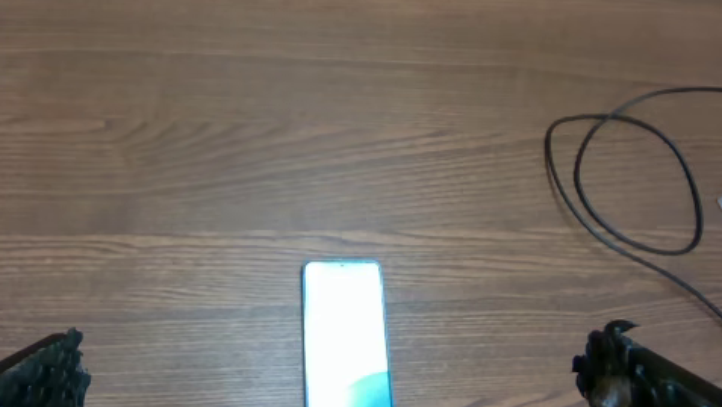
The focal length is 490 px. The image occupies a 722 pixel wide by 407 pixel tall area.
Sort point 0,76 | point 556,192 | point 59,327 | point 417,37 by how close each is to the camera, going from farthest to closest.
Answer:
point 417,37 > point 556,192 > point 0,76 > point 59,327

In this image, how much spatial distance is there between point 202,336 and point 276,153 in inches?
7.67

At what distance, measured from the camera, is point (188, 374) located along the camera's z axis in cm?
40.6

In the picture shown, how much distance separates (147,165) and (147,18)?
0.611ft

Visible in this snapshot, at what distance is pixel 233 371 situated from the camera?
1.366ft

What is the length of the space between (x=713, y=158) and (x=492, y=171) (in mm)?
322

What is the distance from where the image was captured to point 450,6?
0.655 m

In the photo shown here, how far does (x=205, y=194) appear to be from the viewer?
469 millimetres

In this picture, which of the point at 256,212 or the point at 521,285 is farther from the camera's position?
the point at 521,285

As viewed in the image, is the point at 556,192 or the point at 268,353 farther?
the point at 556,192

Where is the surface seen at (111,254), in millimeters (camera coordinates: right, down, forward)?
(-224, 46, 423)

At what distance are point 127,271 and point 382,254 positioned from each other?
0.783 feet

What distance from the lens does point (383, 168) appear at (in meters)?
0.533

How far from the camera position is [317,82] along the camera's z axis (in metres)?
0.554

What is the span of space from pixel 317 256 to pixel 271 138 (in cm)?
13.5

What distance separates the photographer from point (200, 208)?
0.462 metres

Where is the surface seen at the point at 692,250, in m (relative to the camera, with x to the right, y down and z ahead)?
(0.380, 0.053, 0.598)

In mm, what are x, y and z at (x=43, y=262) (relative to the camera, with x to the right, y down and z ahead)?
(-277, 52, 406)

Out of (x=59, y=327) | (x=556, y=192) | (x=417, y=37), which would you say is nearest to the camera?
(x=59, y=327)

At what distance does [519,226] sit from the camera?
0.550 metres

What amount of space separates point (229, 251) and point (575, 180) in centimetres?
40.4

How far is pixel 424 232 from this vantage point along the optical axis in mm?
516

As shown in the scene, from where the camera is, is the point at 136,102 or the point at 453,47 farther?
the point at 453,47
